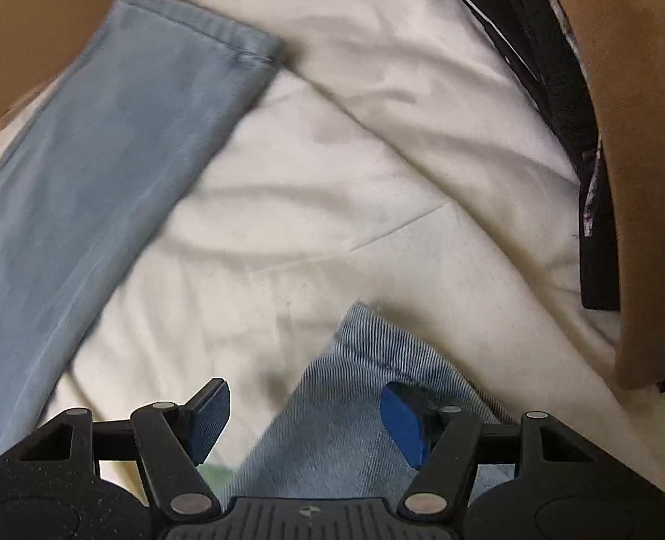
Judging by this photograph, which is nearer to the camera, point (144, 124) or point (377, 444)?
point (377, 444)

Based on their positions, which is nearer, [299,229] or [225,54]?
[299,229]

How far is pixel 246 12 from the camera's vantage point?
0.225m

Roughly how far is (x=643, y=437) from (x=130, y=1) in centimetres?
43.9

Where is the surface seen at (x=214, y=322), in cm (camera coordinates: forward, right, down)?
(17.9, -5.5, 2.4)

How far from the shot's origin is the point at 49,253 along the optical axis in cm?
21.8

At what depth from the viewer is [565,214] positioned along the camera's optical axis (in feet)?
0.489

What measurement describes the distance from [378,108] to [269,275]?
0.322 ft

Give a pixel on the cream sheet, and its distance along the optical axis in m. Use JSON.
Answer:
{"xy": [370, 172], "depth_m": 0.172}

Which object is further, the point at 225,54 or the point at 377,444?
the point at 225,54

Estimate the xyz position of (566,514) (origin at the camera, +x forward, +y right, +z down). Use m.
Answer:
(0.047, 0.039, 0.039)

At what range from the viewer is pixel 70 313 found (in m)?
0.203

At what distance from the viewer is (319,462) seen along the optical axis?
149 mm

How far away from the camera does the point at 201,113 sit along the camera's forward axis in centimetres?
21.0

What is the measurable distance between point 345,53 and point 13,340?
28.5cm

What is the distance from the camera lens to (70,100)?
0.838 feet

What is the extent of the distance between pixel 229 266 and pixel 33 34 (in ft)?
1.171

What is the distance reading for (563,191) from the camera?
15.2 centimetres
